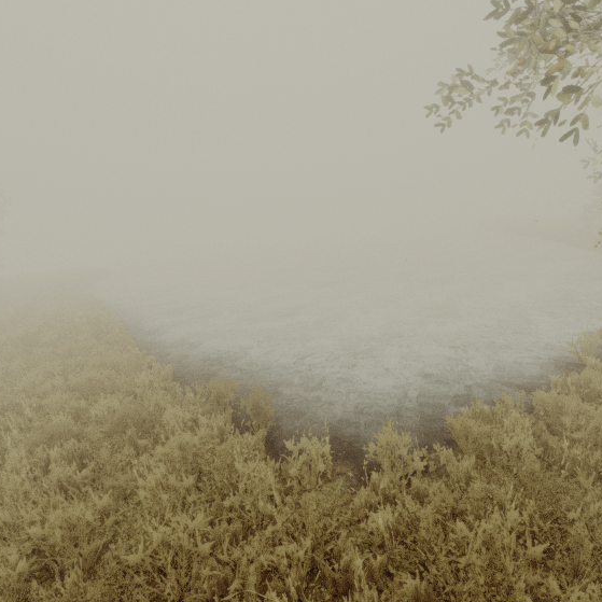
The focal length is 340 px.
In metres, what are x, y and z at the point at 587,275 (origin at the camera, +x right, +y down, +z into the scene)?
(11.63, -1.06, 14.21)

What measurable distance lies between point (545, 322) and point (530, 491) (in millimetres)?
7422

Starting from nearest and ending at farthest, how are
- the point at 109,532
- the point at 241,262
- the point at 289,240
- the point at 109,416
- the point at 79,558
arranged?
the point at 79,558 → the point at 109,532 → the point at 109,416 → the point at 241,262 → the point at 289,240

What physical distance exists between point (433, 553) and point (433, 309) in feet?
32.1

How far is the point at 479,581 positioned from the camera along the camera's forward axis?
7.44ft

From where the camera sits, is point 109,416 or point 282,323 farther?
point 282,323

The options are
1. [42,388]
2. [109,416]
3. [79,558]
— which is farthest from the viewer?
[42,388]

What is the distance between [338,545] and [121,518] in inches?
79.6

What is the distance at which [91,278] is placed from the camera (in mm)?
30017

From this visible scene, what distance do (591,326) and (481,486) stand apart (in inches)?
289

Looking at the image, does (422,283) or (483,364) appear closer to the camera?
(483,364)

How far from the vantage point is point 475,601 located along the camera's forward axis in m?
2.31

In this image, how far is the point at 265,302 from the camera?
50.4 feet

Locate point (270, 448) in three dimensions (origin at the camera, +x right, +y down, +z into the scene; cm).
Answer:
(-43, 207, 483)

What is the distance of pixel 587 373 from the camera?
204 inches

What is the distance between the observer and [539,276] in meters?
15.6

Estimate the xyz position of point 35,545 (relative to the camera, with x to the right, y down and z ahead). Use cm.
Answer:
(-256, 235, 328)

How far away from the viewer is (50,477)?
408cm

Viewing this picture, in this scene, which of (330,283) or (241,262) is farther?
(241,262)

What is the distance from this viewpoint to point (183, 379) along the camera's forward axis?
7416 mm

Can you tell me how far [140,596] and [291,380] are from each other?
4.41 metres

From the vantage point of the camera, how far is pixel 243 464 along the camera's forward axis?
373cm
